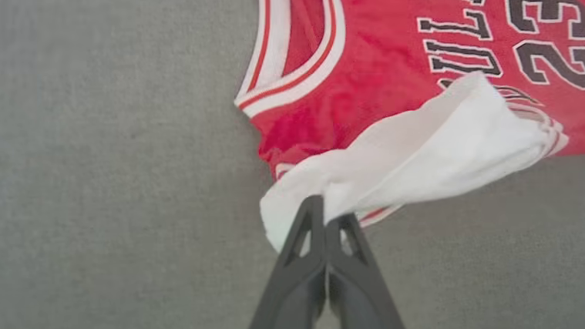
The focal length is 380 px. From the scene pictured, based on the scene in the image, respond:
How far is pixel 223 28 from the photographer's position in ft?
0.863

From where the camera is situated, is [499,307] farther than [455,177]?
Yes

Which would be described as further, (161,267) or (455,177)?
(161,267)

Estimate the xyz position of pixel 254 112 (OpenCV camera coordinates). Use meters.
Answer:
(-0.023, -0.032, 0.237)

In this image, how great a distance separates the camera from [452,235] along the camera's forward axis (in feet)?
0.801

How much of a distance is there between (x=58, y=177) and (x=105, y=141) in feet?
0.105

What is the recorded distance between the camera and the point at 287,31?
10.39 inches

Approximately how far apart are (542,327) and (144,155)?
0.283m

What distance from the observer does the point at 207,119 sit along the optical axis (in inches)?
9.70

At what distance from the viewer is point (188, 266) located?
0.746 ft

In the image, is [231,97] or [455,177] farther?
[231,97]

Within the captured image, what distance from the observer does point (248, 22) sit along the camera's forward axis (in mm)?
266

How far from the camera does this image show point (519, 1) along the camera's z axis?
28.4 cm

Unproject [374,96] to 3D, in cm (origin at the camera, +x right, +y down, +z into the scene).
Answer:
(5.5, -4.5, 24.8)

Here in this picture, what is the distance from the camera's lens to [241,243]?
9.14 inches

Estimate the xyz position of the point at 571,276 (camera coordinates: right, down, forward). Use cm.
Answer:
(19.7, 8.0, 25.0)

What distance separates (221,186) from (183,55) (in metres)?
0.093

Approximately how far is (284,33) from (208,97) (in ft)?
0.228

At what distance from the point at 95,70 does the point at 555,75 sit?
0.331 meters

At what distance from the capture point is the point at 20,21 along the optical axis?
256mm

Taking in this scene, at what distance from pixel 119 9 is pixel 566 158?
340 millimetres
